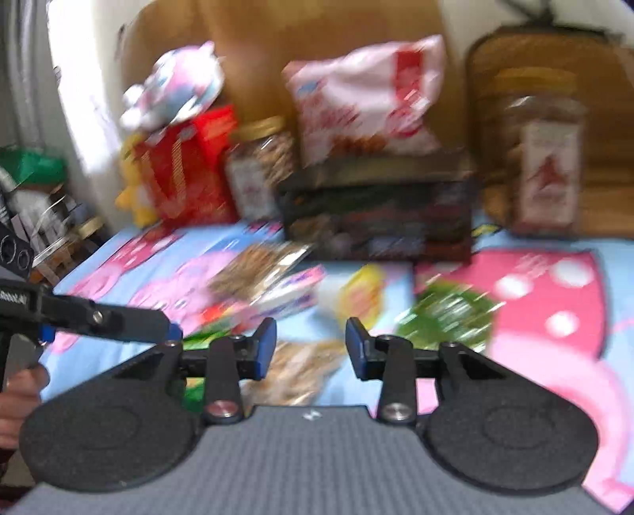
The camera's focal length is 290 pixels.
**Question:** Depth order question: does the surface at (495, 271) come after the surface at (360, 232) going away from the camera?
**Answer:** No.

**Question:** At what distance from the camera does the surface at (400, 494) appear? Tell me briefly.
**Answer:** Somewhere near 34 mm.

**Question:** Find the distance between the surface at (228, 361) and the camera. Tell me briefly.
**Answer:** 77 mm or so.

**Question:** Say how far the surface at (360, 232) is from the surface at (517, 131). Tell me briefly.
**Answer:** About 189 mm.

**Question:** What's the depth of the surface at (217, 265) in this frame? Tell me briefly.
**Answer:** Roughly 358 mm from the viewpoint.

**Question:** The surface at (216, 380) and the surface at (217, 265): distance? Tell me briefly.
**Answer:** Just about 306 mm.

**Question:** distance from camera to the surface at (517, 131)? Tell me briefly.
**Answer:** It's 210 mm away.

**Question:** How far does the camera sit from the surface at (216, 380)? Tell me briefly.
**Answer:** It's 67 mm away.

